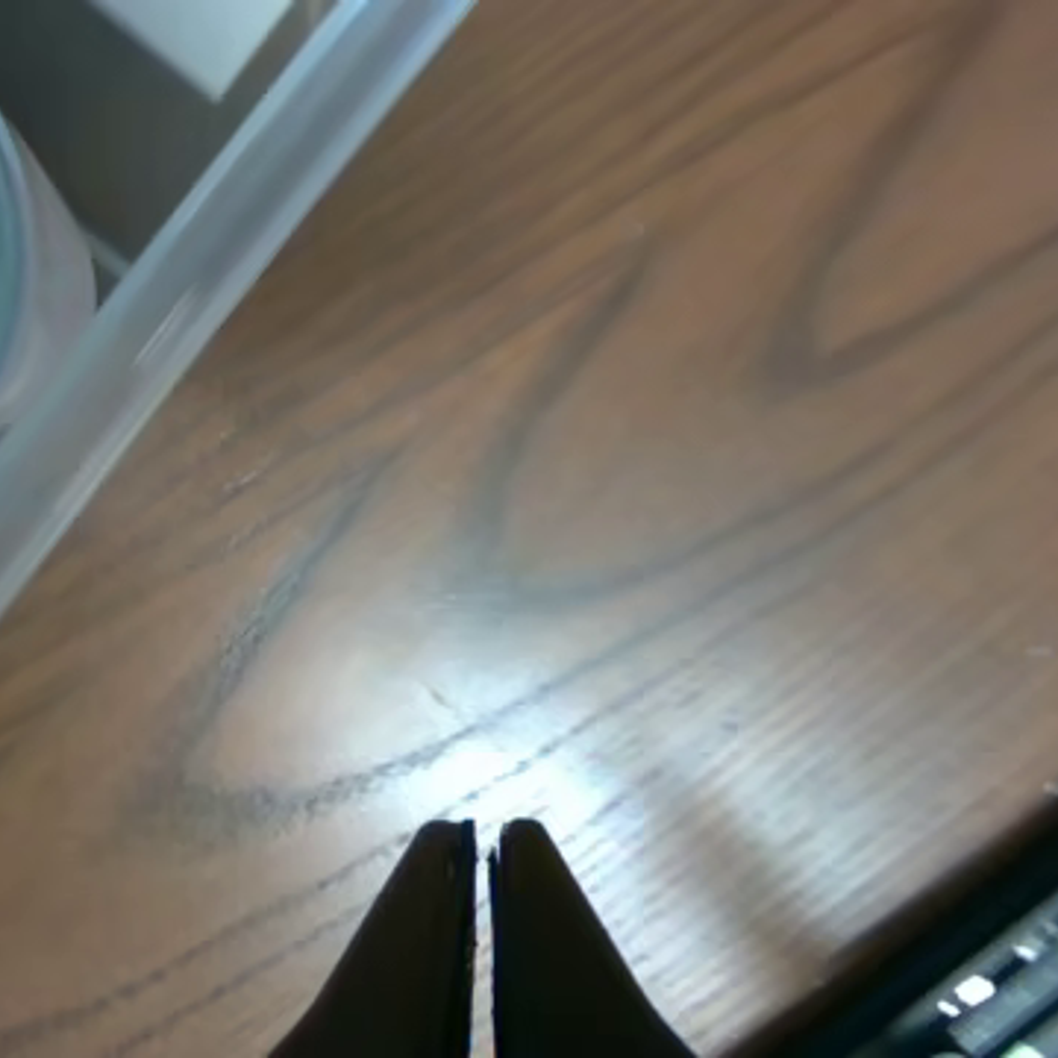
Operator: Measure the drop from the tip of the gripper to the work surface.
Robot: 143 millimeters
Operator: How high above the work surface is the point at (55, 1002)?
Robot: 0 millimeters
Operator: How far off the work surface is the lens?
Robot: 231 millimeters
